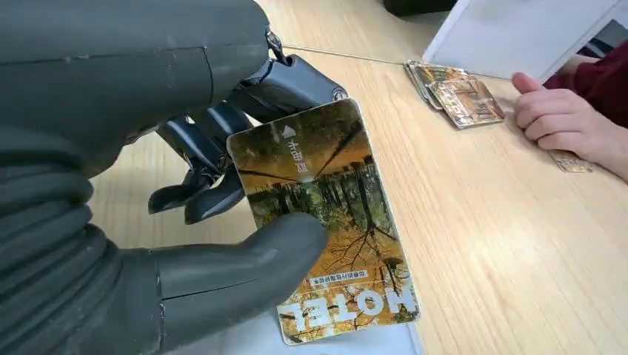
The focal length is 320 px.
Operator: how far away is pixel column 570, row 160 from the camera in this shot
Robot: Relative to the camera, pixel column 570, row 160 sits at a depth of 41.0 centimetres.
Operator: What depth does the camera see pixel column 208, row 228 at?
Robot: From the lens, pixel column 208, row 228 is about 20.8 centimetres away.
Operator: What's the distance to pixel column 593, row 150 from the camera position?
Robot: The camera is separated from pixel column 593, row 150 by 40.0 centimetres.
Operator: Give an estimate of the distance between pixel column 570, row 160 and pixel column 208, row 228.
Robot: The vector from pixel column 570, row 160 to pixel column 208, row 228 has a length of 45.3 centimetres.
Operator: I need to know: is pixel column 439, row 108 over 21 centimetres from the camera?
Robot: yes
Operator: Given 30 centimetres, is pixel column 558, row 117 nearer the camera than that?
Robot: no
